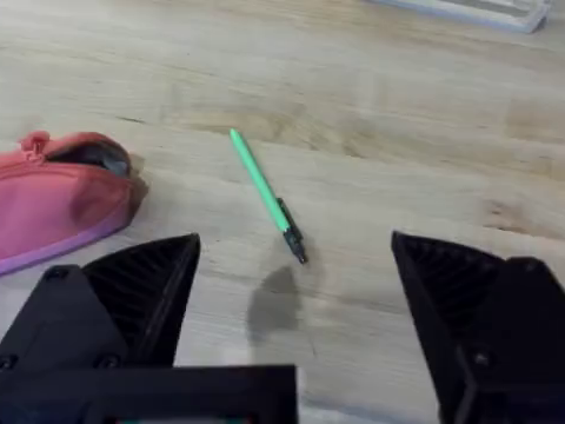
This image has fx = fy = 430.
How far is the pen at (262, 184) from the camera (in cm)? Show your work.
True size: about 14.6 cm
Edges: (230, 129), (306, 260)
Size in the image = sqrt((306 - 230)^2 + (260 - 129)^2) = 151 px
Depth = focal length * true size / size in the image = 430 * 14.6 / 151 = 41.6 cm
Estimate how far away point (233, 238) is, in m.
0.398
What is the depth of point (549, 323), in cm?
11.5
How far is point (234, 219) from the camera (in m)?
0.401
